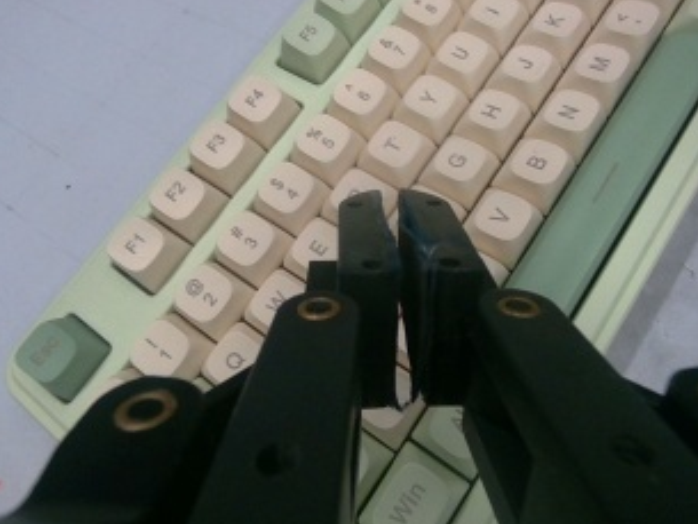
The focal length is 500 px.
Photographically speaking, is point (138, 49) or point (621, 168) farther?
point (138, 49)

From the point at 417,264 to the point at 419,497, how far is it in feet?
0.190

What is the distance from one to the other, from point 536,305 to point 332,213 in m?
0.076

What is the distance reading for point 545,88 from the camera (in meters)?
0.145

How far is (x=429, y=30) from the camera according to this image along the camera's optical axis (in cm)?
15.6

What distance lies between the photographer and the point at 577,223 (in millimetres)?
127

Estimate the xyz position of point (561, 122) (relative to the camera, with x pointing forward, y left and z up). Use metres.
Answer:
(0.137, -0.060, 0.039)

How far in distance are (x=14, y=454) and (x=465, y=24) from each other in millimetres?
207

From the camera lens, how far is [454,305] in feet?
0.270

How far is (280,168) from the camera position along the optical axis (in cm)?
14.6

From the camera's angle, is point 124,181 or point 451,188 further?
point 124,181

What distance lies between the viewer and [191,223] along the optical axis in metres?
0.148

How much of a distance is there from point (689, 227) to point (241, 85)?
0.145 metres

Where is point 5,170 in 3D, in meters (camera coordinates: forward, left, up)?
(0.226, 0.154, 0.041)

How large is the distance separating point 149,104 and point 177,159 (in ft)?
0.265

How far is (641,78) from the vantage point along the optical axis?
139mm

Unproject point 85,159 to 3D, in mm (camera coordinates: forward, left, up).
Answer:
(218, 114, 44)

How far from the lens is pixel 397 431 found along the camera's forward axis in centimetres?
11.8

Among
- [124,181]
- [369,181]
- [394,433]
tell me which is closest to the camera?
[394,433]

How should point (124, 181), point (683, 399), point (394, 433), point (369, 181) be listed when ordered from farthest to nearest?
point (124, 181), point (369, 181), point (394, 433), point (683, 399)

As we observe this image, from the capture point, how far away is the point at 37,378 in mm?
136

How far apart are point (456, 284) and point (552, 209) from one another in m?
0.067

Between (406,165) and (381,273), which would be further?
(406,165)
